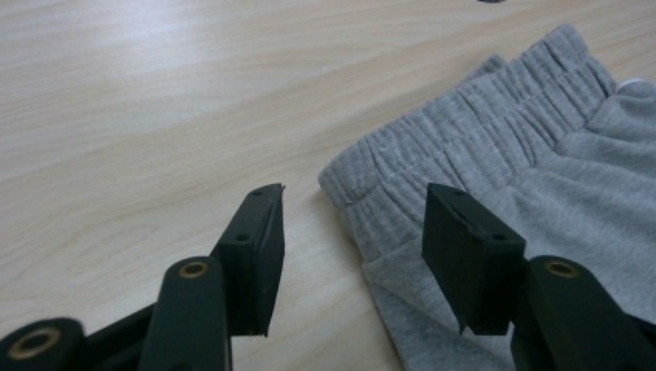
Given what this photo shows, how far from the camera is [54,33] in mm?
181

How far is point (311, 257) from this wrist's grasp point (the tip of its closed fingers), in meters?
0.049

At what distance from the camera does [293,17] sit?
0.206 metres

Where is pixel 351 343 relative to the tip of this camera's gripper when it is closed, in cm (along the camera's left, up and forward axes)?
(0.0, -5.9, 2.7)

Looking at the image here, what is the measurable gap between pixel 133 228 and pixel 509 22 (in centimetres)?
26.1

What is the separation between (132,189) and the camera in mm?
154

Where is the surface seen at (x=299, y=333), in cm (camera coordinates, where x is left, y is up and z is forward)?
(1.2, -6.1, 14.0)

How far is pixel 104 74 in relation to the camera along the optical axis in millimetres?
175

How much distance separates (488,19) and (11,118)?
281 millimetres

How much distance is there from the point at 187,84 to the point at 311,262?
115 mm

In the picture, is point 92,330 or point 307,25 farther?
point 307,25

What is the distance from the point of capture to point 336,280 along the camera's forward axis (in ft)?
0.491

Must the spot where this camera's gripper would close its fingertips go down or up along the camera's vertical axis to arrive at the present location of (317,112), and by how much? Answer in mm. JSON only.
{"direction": "up", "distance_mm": 47}

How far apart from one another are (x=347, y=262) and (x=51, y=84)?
0.569ft

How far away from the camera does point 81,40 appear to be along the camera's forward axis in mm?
182

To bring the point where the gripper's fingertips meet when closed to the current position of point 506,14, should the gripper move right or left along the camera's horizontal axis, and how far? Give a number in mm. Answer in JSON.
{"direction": "right", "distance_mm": 114}

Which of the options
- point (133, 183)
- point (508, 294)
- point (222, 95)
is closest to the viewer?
point (508, 294)

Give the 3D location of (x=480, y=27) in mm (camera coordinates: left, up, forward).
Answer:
(-102, 107, 224)

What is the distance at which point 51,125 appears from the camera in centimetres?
16.1

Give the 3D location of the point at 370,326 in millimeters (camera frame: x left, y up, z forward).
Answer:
(-18, -61, 144)

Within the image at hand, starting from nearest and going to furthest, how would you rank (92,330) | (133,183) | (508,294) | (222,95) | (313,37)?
(508,294) → (92,330) → (133,183) → (222,95) → (313,37)

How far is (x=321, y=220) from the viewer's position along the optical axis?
15.9 centimetres

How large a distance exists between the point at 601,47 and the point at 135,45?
11.77 inches

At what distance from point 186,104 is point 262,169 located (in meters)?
0.054

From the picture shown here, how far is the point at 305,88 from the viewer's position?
18.7 centimetres

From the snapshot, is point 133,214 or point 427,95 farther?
point 427,95

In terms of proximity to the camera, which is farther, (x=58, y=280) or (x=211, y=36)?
(x=211, y=36)
